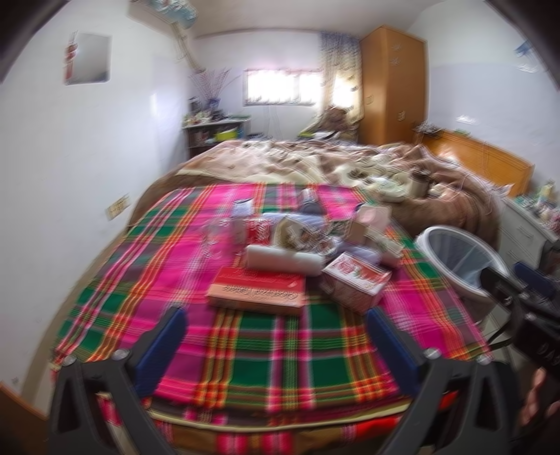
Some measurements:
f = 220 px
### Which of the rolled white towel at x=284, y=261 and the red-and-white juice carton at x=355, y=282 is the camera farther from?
The rolled white towel

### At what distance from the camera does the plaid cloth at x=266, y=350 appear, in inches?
7.7 inches

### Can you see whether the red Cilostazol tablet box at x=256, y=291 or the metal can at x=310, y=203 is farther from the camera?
The metal can

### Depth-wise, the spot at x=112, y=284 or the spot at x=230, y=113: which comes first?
The spot at x=112, y=284

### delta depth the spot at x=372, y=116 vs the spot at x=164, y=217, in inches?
59.5 inches

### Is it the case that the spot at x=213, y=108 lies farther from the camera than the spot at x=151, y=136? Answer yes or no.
Yes

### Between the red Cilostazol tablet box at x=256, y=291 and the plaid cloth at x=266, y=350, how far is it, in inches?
2.8 inches

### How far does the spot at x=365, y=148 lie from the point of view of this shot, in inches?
64.7 inches

